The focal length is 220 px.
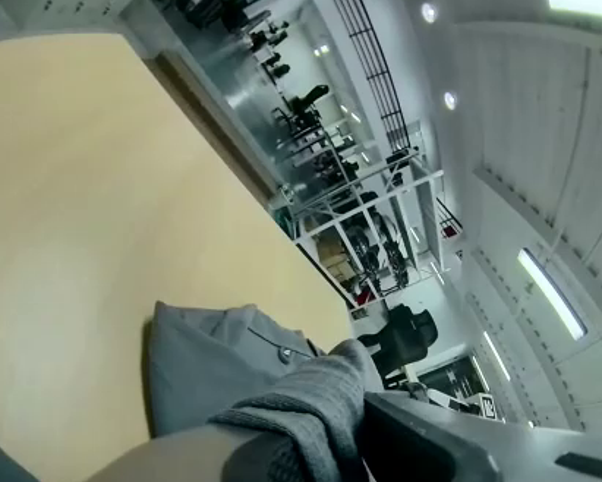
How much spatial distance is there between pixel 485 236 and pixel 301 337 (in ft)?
14.077

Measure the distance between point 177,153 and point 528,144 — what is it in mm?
2854

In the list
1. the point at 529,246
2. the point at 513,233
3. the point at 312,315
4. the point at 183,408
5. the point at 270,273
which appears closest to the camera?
the point at 183,408

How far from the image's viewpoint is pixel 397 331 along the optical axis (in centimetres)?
155.8

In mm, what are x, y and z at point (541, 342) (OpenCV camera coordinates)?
(3729, 1430, 1950)

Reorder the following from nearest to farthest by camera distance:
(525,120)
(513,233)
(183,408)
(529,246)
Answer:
(183,408)
(525,120)
(529,246)
(513,233)

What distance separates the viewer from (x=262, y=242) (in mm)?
507

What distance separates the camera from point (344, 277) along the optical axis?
3.196 metres

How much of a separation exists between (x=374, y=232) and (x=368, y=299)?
1613 millimetres

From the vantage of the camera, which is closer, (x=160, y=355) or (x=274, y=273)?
(x=160, y=355)

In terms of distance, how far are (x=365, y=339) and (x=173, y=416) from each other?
195.5 cm

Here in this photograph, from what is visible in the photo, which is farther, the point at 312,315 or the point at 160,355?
the point at 312,315

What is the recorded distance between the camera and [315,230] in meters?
2.598

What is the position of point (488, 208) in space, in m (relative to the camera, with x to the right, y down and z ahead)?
(2.894, -0.659, 2.776)

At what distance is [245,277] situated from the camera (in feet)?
1.256

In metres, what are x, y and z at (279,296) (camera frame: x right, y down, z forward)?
(-0.047, 0.112, 0.446)

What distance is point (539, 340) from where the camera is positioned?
1.989m

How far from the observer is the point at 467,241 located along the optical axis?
3.499m

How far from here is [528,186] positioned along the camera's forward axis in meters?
1.727

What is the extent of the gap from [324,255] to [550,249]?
2670mm

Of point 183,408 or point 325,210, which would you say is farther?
point 325,210

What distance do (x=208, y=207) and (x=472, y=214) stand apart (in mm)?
4123

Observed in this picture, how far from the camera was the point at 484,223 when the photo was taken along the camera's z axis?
3.074 metres
